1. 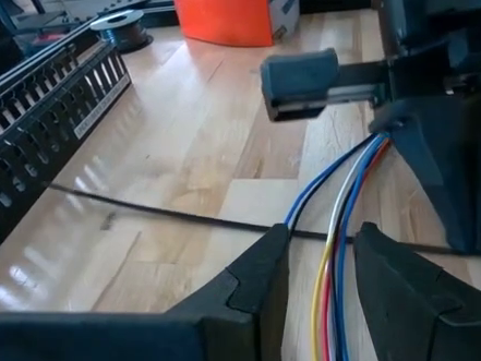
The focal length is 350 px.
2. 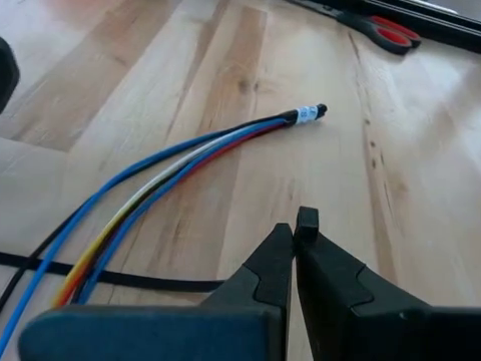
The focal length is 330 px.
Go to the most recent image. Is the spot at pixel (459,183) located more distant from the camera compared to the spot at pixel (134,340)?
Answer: yes
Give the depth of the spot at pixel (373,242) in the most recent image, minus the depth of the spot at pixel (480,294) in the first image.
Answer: 11.1 centimetres
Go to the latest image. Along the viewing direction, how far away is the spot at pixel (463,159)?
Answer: 24.0 centimetres
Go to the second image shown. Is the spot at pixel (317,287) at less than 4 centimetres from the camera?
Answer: no
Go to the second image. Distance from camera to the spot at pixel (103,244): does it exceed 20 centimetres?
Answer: no
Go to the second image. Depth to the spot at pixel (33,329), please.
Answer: 3.7 centimetres
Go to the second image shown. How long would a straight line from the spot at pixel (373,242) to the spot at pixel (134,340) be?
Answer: 15.8 centimetres
